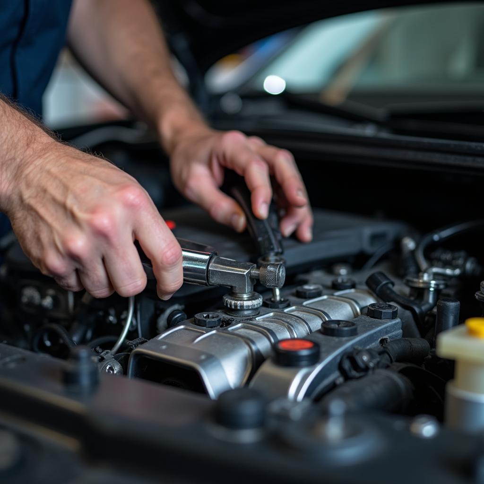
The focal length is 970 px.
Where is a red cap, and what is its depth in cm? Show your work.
Location: (295, 344)
Endpoints: (277, 345), (314, 344)
Size in the image = sqrt((314 - 277)^2 + (345 - 344)^2) = 37 px
Actual size: about 4.4 cm
Distance = focal length * actual size / size in the image = 970 * 4.4 / 37 = 115.4 cm
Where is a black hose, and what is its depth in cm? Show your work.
Location: (374, 393)
Endpoints: (321, 400), (414, 389)
Size in the image = sqrt((414 - 321)^2 + (400 - 389)^2) = 94 px
Actual size: about 11.2 cm
Distance = focal length * actual size / size in the image = 970 * 11.2 / 94 = 115.6 cm
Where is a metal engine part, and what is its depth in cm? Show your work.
Location: (255, 343)
Endpoints: (127, 372), (401, 322)
Size in the image = sqrt((401 - 127)^2 + (372 - 322)^2) = 279 px
Actual size: about 35.5 cm
Distance = focal length * actual size / size in the image = 970 * 35.5 / 279 = 123.4 cm
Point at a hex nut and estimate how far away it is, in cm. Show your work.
Location: (382, 310)
Endpoints: (367, 309), (398, 311)
Size in the image = sqrt((398 - 367)^2 + (311 - 309)^2) = 31 px
Actual size: about 4.3 cm
Distance = focal length * actual size / size in the image = 970 * 4.3 / 31 = 134.5 cm
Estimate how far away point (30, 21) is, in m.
1.878
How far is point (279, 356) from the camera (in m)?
1.151
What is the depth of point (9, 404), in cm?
109.5
